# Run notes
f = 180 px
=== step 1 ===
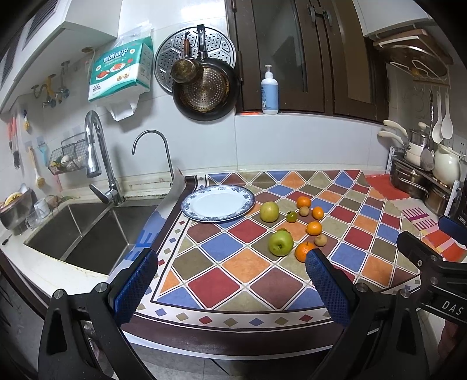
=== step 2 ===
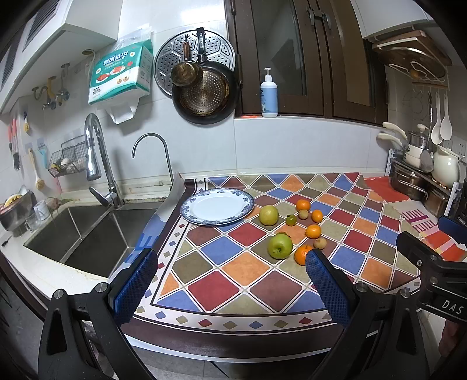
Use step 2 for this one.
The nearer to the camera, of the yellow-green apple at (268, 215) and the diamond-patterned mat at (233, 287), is the diamond-patterned mat.
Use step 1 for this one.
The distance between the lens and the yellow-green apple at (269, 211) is 42.4 centimeters.
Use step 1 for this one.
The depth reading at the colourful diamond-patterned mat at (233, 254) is 35.3 centimeters.
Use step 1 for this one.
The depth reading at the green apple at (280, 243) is 32.1 centimeters.
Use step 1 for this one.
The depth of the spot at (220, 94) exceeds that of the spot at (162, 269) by 17.7 centimeters.
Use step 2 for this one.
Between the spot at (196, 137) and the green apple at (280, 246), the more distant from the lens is the spot at (196, 137).
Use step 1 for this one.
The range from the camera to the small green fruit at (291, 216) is 42.3 centimeters.
